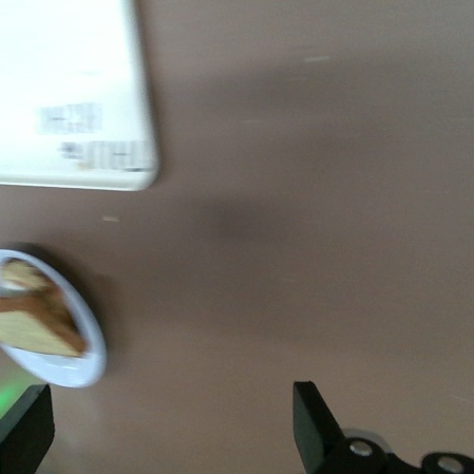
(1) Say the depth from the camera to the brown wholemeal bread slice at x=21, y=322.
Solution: 484 millimetres from the camera.
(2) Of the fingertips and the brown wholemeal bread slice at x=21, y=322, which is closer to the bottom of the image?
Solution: The fingertips are closer to the bottom edge than the brown wholemeal bread slice at x=21, y=322.
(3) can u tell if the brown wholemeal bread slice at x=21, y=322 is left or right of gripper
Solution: Confirmed: left.
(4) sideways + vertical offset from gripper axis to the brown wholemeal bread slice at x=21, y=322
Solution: It's 200 millimetres left and 75 millimetres down.
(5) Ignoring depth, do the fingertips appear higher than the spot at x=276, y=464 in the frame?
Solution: Yes.
